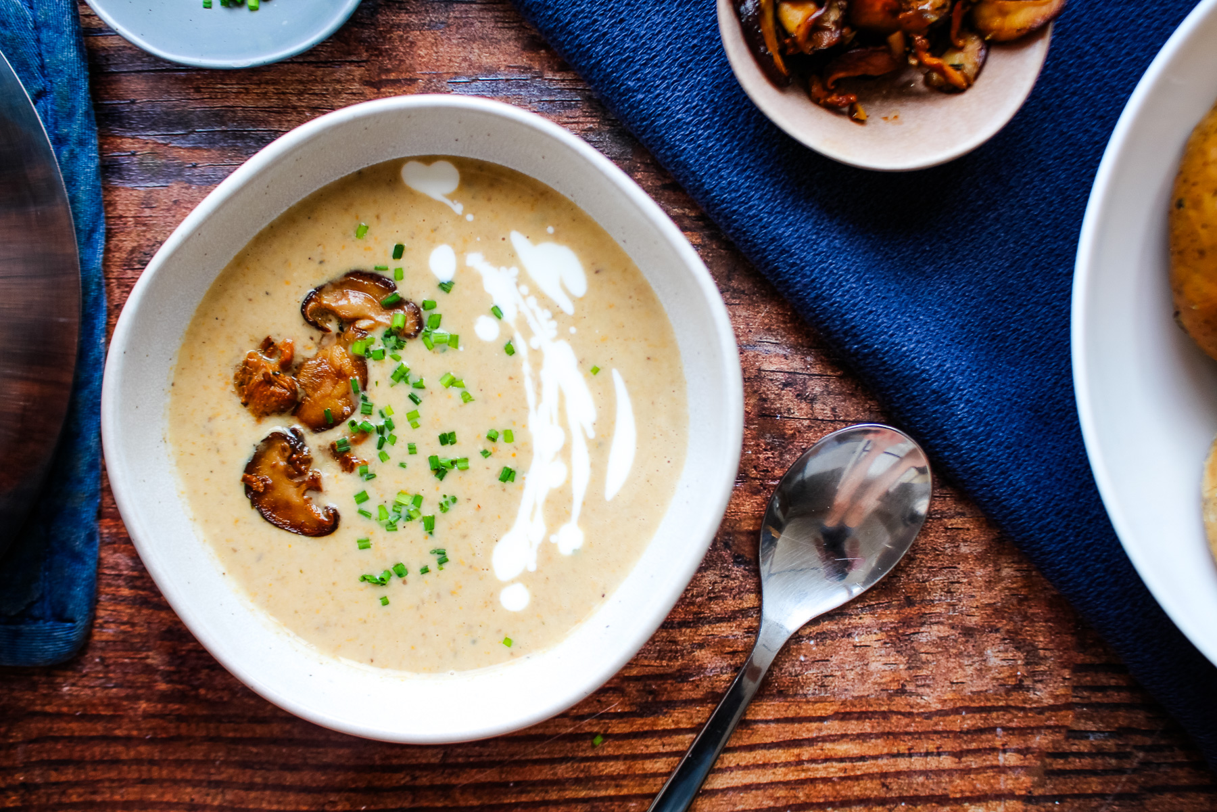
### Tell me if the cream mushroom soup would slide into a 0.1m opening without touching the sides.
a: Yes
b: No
b

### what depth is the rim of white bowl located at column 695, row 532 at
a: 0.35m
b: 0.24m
b

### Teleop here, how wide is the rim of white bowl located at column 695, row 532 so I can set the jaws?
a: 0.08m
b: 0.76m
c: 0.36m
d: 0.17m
d

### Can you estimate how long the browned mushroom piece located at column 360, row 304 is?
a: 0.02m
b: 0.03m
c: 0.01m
b

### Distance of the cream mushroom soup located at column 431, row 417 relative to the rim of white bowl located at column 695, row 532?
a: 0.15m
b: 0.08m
b

